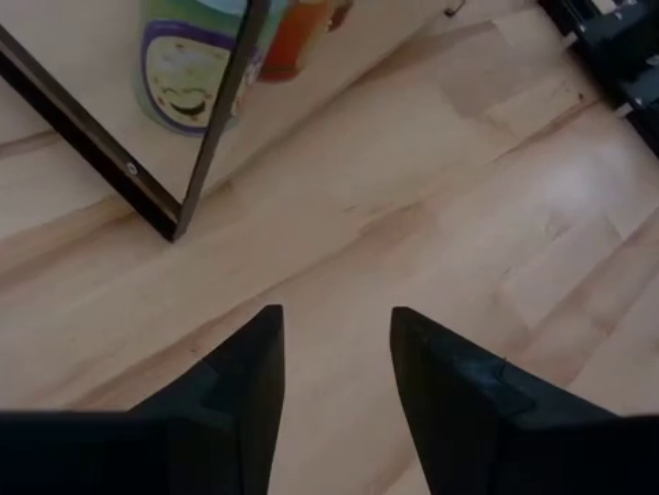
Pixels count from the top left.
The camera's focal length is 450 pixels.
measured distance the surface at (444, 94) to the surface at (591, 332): 25.0 centimetres
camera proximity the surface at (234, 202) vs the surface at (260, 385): The surface at (260, 385)
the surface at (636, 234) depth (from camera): 48.4 centimetres
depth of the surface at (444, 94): 42.7 centimetres
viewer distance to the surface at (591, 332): 39.6 centimetres
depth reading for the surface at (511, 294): 36.9 centimetres
